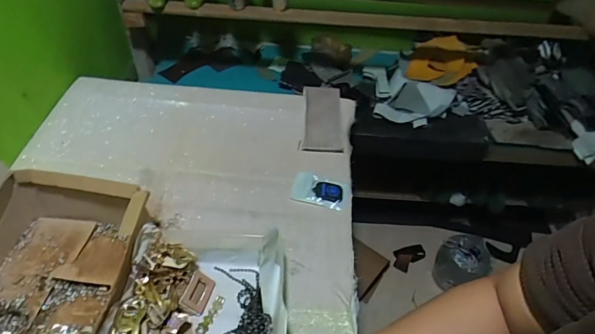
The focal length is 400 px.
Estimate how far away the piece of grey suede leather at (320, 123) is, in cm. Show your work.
Edge pixels: (322, 87), (322, 151)
Real span ≈ 13.7 cm
Span in pixels = 151 - 87 = 64 px
Depth = focal length * real span / span in pixels = 400 * 13.7 / 64 = 85.6 cm
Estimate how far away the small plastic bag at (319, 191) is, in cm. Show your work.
Edge pixels: (293, 184), (347, 198)
Real span ≈ 10.0 cm
Span in pixels = sqrt((347 - 293)^2 + (198 - 184)^2) = 56 px
Depth = focal length * real span / span in pixels = 400 * 10.0 / 56 = 71.4 cm
